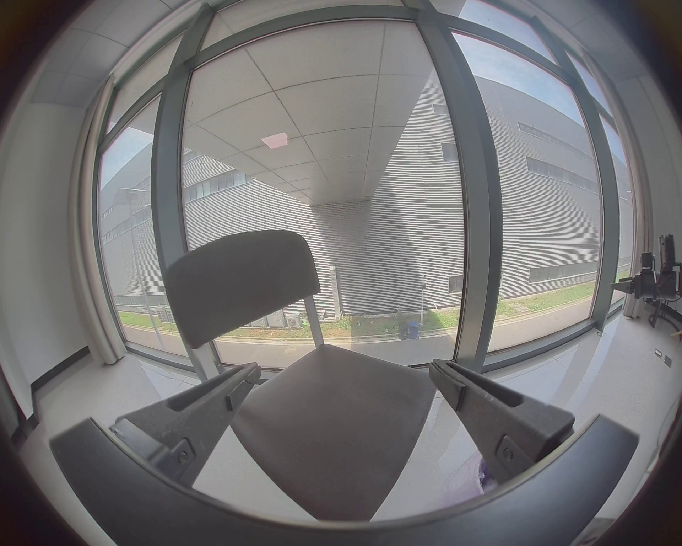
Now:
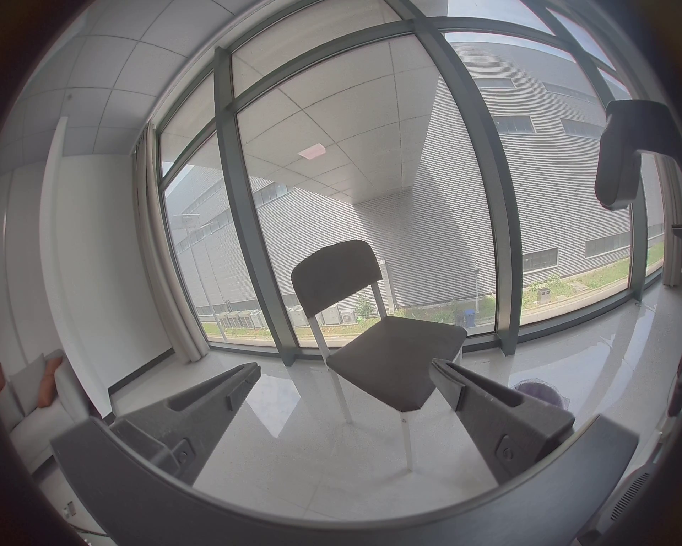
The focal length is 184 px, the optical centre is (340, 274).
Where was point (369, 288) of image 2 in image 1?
[306, 300]
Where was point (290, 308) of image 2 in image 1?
hidden
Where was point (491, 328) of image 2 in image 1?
[450, 356]
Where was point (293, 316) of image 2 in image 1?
hidden
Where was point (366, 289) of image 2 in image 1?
[303, 300]
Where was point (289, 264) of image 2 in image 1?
hidden
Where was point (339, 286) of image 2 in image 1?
[247, 300]
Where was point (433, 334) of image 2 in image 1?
[388, 385]
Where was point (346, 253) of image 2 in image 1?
[267, 249]
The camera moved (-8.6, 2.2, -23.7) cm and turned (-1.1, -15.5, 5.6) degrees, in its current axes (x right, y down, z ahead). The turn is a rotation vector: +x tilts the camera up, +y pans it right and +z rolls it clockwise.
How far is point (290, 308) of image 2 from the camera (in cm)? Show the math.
Match in image 1: hidden, so can't triangulate
Depth ≈ 132.4 cm
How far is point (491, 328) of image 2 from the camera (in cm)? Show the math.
Match in image 1: (450, 356)
Lens distortion: too large to triangulate
Depth ≈ 90.0 cm
